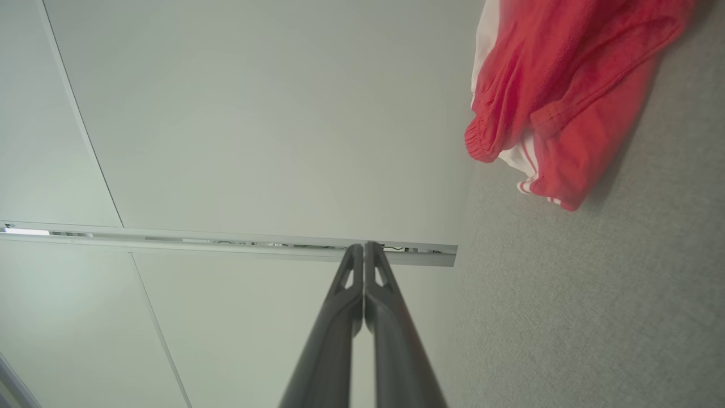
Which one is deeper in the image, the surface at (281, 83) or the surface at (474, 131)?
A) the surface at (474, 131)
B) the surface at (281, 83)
B
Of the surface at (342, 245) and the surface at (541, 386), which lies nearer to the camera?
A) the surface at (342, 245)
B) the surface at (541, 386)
B
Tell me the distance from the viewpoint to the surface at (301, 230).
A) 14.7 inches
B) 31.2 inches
B
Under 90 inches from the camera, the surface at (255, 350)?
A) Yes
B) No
A
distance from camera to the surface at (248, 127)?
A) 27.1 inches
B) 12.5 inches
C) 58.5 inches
A
